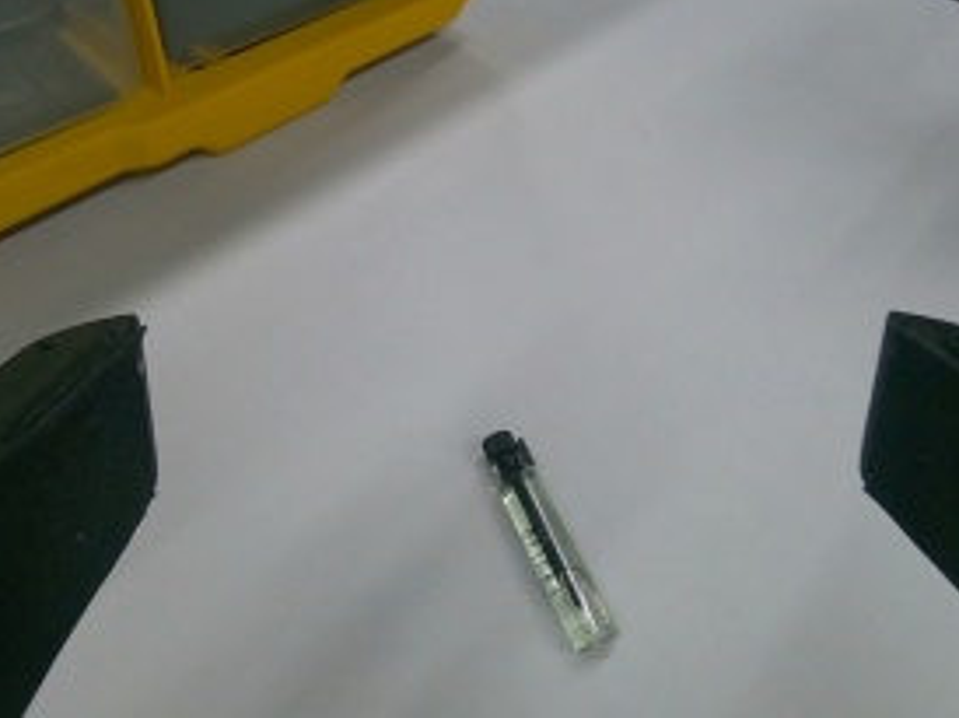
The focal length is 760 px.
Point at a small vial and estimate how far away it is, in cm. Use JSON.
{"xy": [558, 565], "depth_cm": 16.7}
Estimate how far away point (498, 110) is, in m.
0.284
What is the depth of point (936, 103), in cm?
30.6
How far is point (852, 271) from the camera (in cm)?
24.0
